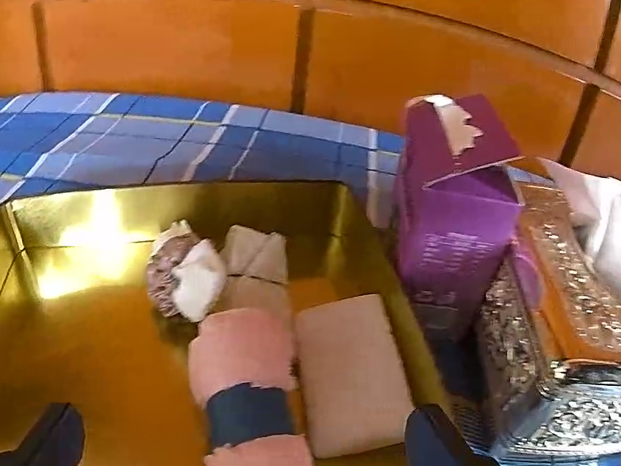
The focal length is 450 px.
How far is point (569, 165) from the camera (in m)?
0.49
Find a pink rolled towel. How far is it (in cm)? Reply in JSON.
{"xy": [255, 429], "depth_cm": 20.3}
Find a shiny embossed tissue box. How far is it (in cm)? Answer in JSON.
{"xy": [578, 348], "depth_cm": 16.5}
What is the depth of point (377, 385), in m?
0.23
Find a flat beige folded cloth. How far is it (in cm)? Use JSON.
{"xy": [350, 378], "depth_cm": 23.8}
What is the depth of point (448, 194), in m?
0.21
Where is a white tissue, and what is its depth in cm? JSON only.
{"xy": [608, 223], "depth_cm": 19.8}
